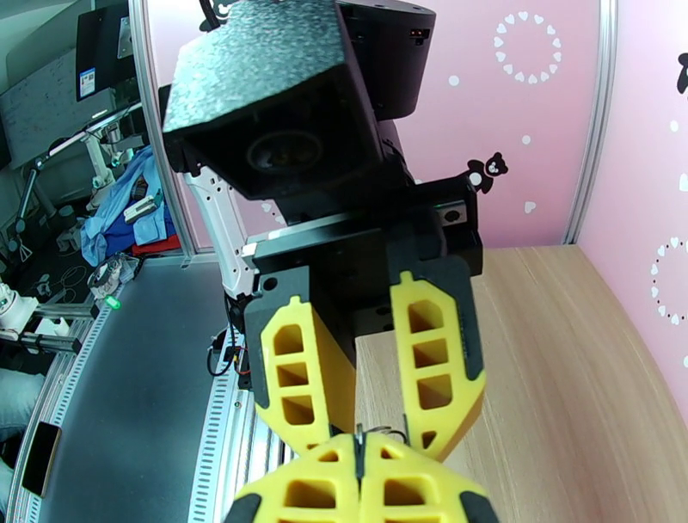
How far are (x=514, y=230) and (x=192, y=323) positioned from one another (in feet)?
2.607

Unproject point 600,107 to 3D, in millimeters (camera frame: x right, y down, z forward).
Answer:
(590, -401, 649)

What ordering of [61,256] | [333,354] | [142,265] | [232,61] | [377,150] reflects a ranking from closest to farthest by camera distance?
[232,61] → [377,150] → [333,354] → [142,265] → [61,256]

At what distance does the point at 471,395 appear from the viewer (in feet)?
0.330

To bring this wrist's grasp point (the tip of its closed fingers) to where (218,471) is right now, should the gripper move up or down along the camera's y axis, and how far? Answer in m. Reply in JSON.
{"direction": "down", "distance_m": 0.237}

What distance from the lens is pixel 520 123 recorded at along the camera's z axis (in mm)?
708

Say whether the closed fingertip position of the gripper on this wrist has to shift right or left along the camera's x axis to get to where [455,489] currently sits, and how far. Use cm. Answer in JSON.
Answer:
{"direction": "right", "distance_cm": 1.8}

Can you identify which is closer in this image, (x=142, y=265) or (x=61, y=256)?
(x=142, y=265)

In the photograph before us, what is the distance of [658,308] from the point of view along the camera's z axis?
54.4 cm

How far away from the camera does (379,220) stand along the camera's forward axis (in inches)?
5.33

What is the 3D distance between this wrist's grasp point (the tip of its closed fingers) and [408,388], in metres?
0.024

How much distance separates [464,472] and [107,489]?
551 millimetres

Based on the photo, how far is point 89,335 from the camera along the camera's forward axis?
2.040 ft

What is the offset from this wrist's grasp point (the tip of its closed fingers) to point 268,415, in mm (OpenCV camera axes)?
(-33, -1, 24)

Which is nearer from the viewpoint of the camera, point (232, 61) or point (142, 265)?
point (232, 61)

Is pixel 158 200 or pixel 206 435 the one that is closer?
pixel 206 435

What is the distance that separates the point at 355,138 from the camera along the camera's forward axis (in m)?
0.087

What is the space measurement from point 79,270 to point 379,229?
257.7cm

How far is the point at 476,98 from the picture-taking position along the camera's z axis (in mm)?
674

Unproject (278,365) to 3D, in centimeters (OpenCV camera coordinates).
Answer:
(-2.7, 3.1, 11.9)

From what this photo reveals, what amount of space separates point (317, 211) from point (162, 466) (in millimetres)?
504

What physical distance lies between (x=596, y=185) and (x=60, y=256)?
3.141 metres

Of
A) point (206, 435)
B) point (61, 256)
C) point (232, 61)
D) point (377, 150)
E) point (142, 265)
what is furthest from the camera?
point (61, 256)

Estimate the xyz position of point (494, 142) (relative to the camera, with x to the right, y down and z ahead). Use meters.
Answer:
(0.307, -0.291, 0.735)

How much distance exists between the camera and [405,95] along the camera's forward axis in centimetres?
15.9

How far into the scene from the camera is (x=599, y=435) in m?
0.437

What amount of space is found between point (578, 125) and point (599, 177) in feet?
0.486
